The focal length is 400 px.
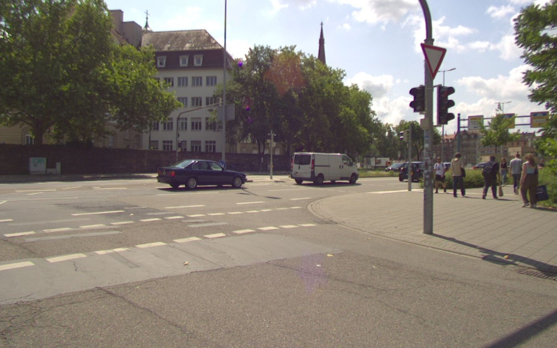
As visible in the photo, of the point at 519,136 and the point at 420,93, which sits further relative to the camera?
the point at 519,136

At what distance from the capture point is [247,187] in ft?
83.7

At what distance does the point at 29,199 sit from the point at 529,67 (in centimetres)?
2611

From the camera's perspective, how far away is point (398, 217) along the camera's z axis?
12.7m

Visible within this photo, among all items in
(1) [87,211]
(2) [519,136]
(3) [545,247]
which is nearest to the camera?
(3) [545,247]

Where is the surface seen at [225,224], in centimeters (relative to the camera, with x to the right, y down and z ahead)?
(-136, 125, 1030)

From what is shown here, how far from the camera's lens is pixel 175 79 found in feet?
200

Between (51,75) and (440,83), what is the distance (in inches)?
1201

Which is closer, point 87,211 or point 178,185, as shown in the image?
point 87,211

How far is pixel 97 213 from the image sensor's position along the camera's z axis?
37.8 feet

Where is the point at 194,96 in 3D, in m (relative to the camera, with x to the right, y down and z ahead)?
(-12.95, -11.58, 60.55)

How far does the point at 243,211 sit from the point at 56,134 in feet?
108

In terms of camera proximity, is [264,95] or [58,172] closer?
[58,172]

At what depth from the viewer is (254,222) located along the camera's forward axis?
11.2 m

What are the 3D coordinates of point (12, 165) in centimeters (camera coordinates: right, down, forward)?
(-2062, -63, 2980)

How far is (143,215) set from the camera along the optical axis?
11400 millimetres

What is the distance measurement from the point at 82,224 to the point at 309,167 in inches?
636

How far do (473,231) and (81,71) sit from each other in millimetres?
38116

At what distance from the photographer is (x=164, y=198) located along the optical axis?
17.1 metres

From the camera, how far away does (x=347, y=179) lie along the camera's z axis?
87.1 feet

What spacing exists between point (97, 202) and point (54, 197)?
7.44 ft

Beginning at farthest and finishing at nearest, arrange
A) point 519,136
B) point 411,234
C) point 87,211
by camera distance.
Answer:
point 519,136
point 87,211
point 411,234

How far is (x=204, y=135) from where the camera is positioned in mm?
60477
